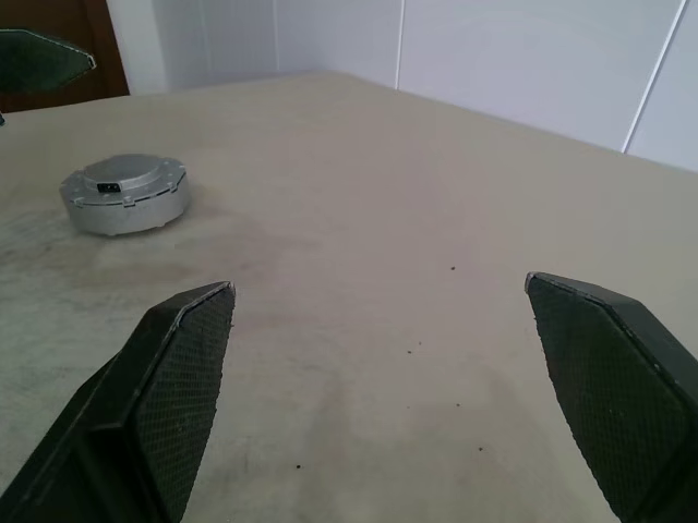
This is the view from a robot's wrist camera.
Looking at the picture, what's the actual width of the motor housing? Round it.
Best guess: 9 cm.
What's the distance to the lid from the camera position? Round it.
The lid sits about 32 cm away.
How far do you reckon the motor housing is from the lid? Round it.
It comes to 3 cm.
